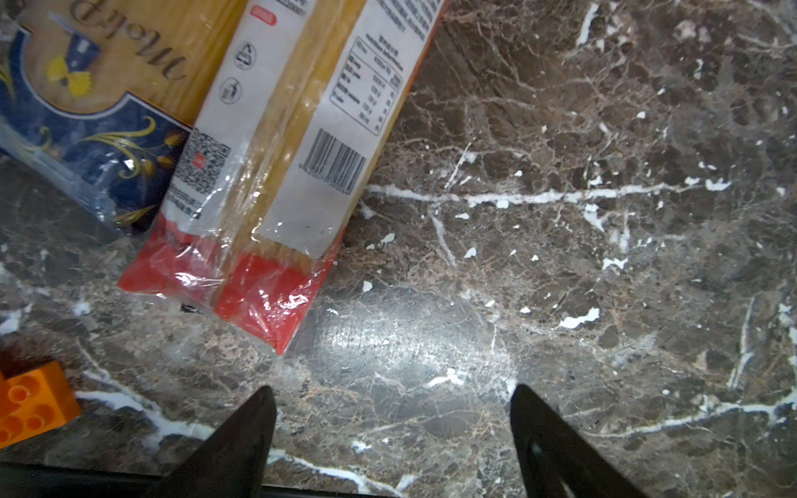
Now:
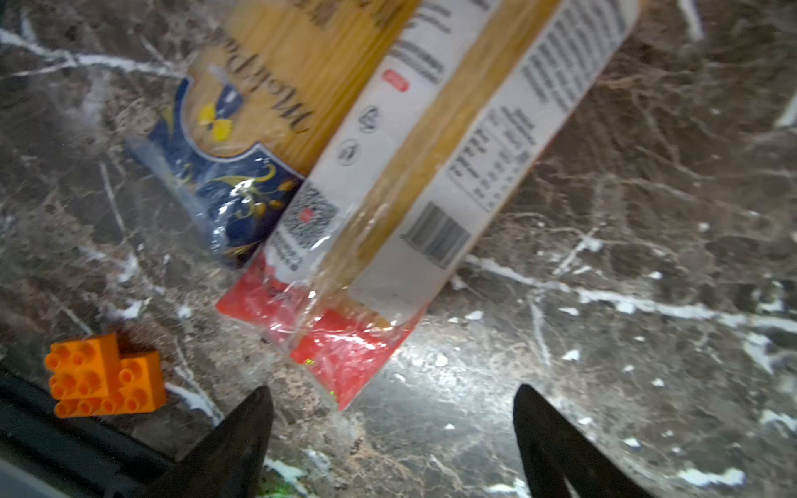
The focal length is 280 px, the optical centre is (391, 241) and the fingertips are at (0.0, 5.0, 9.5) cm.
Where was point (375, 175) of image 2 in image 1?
[260, 108]
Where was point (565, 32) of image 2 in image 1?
out of view
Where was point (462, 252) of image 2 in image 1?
[361, 176]
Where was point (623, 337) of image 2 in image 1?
[505, 228]
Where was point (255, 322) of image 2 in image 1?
[168, 286]
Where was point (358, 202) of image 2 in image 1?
[249, 138]
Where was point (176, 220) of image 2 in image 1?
[47, 208]
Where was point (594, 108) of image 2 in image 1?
[451, 41]
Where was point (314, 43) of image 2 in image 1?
out of view
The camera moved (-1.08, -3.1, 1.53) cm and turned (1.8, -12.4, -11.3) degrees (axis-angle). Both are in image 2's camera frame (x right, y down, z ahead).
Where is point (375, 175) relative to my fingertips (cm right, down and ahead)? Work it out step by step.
In image 1: (260, 108)
Lens distortion: small
Corrected for the turn = (260, 108) rotated by (-1.8, 12.4, 11.3) degrees = (354, 111)
Disparity in y = 111 - 175 = -64 px
Pixels from centre = 111 - 241 = -130 px
Depth = (focal length · move down - pixels from centre · move ahead) / disparity = (280 · (-3.1) - (-130) · 1.53) / (-64) = (-868 - (-198.9)) / (-64) = -669.1 / (-64) = 10.5 cm
Right of the camera ≈ -0.6 cm
Down from the camera ≈ -2.3 cm
Offset = (right, down, depth) - fingertips = (-0.6, -2.3, 10.5) - (0.0, 5.0, 9.5) = (-0.6, -7.3, 1.0) cm
Would the fingertips close on that exact spot? no
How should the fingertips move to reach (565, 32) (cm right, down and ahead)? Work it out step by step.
In image 1: out of view, so can't triangulate
Depth ≈ 10.4 cm
Right of the camera ≈ 6.5 cm
Down from the camera ≈ -7.3 cm
Offset = (right, down, depth) - fingertips = (6.5, -7.3, 10.4) - (0.0, 5.0, 9.5) = (6.5, -12.3, 0.9) cm
Would the fingertips close on that exact spot? no
